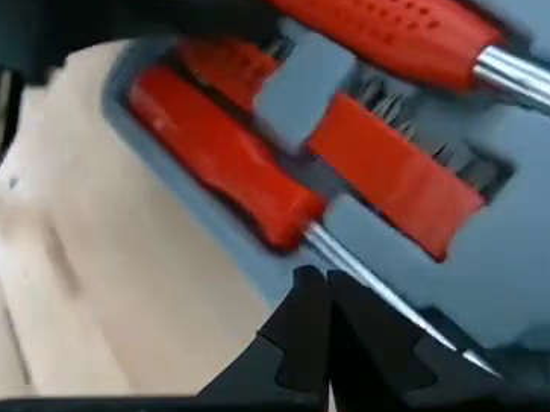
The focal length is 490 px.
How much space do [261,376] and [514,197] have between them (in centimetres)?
7.6

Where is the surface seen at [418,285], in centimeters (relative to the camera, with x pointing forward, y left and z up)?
(11.6, -3.4, -1.9)

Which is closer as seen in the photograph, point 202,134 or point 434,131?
point 434,131

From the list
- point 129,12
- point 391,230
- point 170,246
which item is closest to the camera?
point 391,230

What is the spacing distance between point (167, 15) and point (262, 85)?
0.117ft

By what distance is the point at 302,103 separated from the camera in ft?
0.470

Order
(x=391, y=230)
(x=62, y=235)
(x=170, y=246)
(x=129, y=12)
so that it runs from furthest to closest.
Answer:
(x=62, y=235) > (x=170, y=246) > (x=129, y=12) > (x=391, y=230)

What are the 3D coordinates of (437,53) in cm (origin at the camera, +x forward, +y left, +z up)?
(12.2, -4.0, 3.8)

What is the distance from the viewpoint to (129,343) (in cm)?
17.9

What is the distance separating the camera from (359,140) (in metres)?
0.132

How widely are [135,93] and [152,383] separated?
102 millimetres

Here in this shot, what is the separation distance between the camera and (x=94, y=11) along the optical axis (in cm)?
14.0

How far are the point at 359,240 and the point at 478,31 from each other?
2.31 inches

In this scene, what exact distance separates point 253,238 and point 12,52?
0.274 ft

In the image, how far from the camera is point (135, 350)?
0.578 feet

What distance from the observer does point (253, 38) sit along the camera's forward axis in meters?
0.160

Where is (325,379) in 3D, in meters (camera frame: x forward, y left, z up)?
(0.062, -0.006, -0.022)

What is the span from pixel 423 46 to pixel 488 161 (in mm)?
33

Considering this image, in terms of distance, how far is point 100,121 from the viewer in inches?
8.75

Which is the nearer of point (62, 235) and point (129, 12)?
point (129, 12)

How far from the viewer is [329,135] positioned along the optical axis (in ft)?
0.449

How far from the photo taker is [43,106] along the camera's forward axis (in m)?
0.253

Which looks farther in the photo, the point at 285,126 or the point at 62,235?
the point at 62,235
